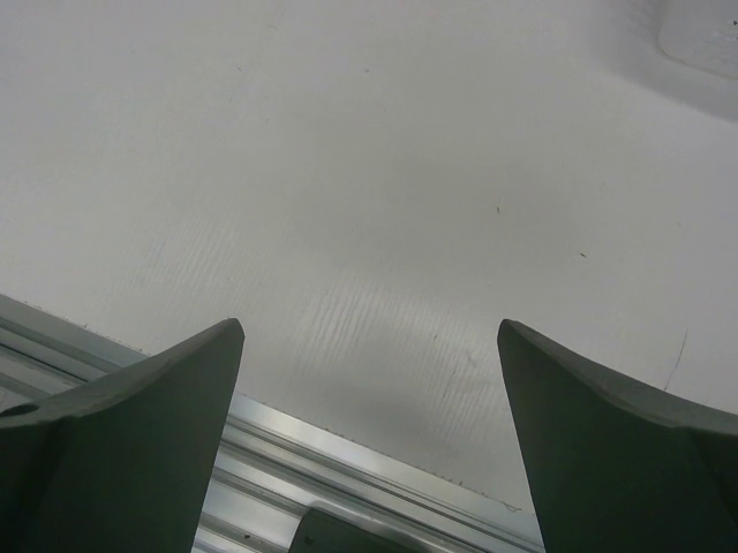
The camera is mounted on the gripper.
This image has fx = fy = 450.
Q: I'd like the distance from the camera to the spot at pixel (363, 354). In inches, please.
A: 12 inches
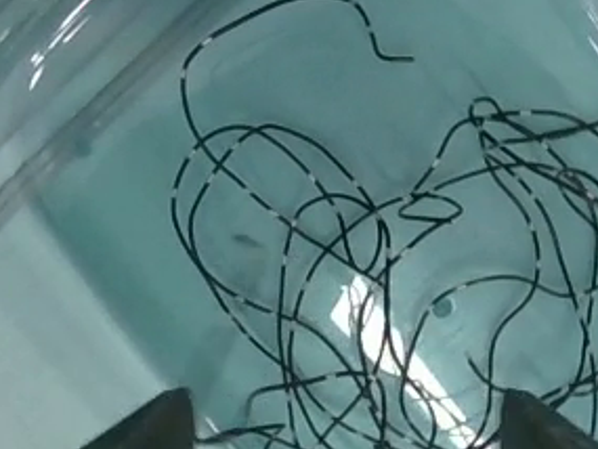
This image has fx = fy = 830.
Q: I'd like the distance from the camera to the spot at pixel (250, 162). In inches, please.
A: 11 inches
